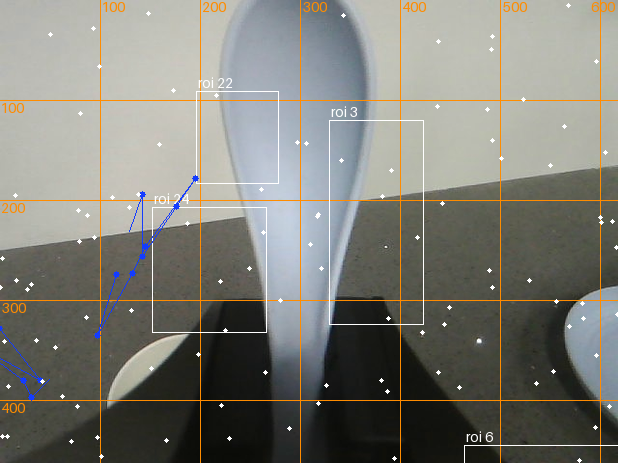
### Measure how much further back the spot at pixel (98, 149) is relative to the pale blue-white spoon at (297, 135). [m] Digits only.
0.508

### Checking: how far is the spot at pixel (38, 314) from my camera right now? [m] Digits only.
0.554

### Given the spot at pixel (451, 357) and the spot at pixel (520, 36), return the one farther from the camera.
spot at pixel (520, 36)

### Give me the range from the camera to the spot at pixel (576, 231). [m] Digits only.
0.670

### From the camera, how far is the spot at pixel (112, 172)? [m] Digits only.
0.634

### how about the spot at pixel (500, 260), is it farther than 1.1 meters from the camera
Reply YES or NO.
NO

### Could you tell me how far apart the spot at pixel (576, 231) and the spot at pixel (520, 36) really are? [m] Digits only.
0.281

